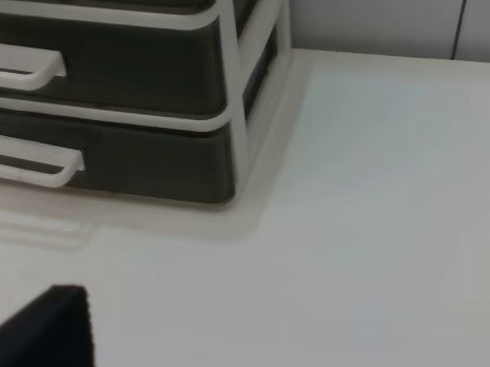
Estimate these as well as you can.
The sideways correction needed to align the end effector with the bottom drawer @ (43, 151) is 186 millimeters left.
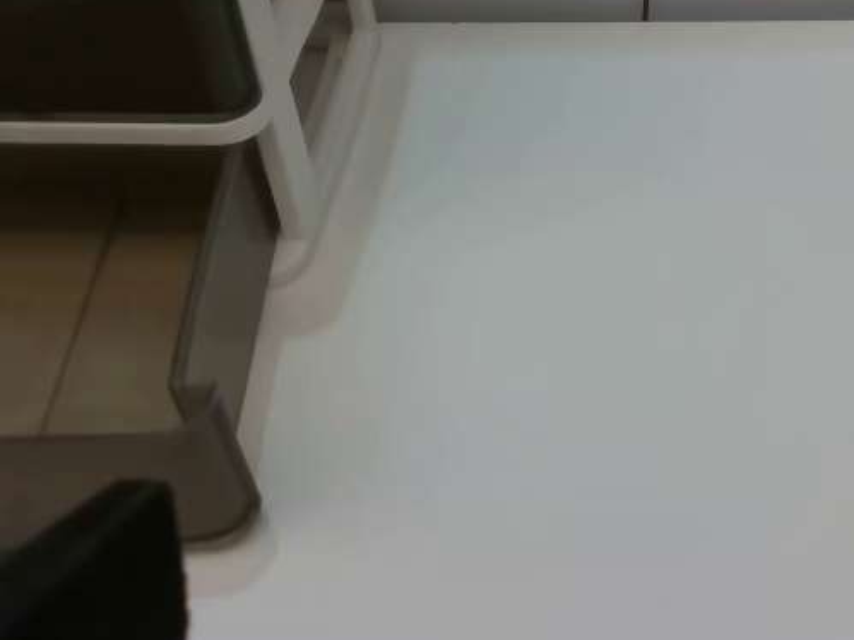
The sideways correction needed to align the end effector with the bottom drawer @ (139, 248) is 187 millimeters left.
